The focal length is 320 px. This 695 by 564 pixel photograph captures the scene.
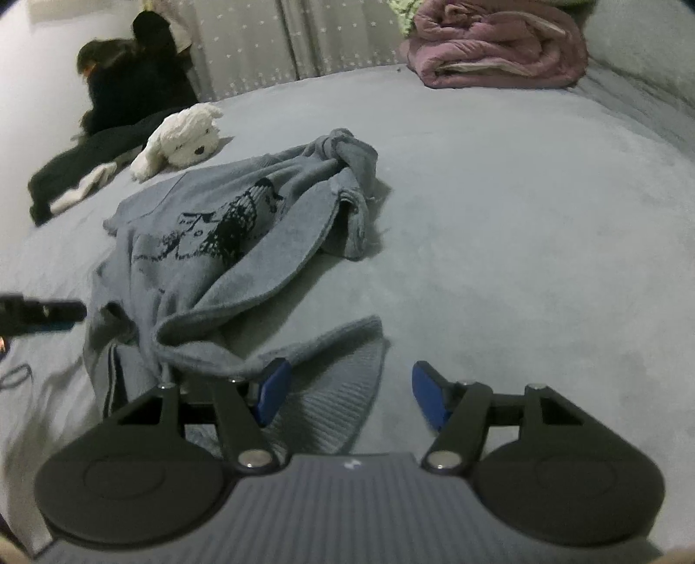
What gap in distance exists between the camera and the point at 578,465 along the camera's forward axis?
0.143 feet

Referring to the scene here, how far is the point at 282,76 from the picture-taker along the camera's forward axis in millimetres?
1891

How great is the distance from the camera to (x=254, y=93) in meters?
1.164

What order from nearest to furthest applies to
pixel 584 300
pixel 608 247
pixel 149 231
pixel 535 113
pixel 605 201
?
pixel 584 300 < pixel 608 247 < pixel 605 201 < pixel 149 231 < pixel 535 113

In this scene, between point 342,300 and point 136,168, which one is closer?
point 342,300

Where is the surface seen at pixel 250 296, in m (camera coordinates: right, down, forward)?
(-0.064, 0.006, 0.198)

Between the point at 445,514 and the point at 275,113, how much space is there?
2.835 ft

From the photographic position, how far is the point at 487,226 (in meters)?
0.239

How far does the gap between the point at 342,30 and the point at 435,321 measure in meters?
2.296

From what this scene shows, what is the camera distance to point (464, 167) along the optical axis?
320 mm

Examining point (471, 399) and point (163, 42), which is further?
point (163, 42)

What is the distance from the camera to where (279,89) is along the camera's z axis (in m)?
1.074

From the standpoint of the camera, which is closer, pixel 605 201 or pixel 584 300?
pixel 584 300

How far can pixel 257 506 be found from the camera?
0.137ft

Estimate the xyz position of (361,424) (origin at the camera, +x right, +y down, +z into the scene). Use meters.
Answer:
(0.005, 0.062, 0.134)

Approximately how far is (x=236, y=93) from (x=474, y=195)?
237.1 centimetres

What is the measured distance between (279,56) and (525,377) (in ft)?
7.884

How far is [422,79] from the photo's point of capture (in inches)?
27.21

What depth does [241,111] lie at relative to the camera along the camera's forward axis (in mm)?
874

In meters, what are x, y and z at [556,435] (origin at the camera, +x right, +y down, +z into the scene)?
(0.045, 0.033, 0.055)

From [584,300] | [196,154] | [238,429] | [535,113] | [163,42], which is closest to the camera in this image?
[238,429]

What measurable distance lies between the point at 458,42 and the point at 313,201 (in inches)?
28.60

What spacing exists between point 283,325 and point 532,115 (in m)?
0.552
